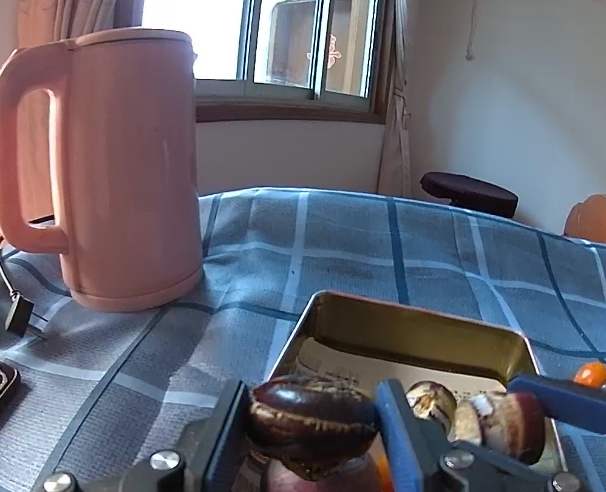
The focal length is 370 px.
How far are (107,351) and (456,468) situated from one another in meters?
0.23

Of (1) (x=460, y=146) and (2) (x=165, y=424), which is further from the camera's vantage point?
(1) (x=460, y=146)

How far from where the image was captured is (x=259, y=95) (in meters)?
1.45

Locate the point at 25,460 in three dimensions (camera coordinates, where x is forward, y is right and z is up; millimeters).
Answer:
(132, -151, -107)

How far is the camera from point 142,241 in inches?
11.08

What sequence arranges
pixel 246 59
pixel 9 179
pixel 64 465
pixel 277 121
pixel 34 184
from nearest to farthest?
pixel 64 465
pixel 9 179
pixel 34 184
pixel 246 59
pixel 277 121

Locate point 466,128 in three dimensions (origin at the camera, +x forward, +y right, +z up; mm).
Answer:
(2289, 1098, 832)

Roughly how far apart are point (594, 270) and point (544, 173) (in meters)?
2.11

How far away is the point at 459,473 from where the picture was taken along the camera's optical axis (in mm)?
65

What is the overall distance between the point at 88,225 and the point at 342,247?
9.57 inches

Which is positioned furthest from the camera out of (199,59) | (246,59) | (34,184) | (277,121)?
(277,121)

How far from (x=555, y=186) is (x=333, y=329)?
2461mm

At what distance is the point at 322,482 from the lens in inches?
4.43

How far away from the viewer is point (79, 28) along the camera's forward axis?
2.087 ft

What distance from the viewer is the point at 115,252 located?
10.67 inches

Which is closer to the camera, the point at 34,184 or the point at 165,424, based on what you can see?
the point at 165,424

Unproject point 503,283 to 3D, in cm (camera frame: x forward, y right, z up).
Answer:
(36.3, 21.9, -3.6)

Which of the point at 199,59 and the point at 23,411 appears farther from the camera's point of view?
the point at 199,59

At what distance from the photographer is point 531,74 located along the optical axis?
191.7 cm

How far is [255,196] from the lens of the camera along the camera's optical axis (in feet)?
1.40

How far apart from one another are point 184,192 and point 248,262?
0.10 m

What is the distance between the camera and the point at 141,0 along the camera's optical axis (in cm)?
83.4

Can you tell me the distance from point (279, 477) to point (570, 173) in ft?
8.51
